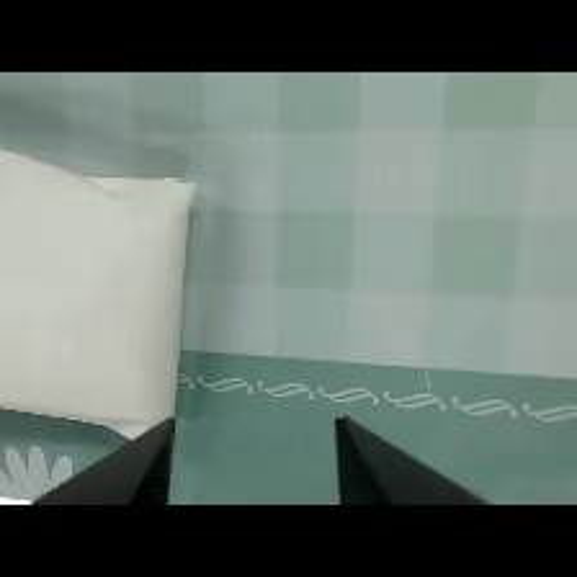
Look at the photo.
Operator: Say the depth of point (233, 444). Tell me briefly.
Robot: Looks like 34.3 cm.
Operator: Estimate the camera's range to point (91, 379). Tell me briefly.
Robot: Close to 33.5 cm.
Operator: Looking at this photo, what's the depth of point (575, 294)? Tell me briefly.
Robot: About 28.1 cm.
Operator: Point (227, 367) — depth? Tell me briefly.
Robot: 33.3 cm from the camera.
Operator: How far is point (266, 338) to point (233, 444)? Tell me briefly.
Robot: About 6.8 cm apart.
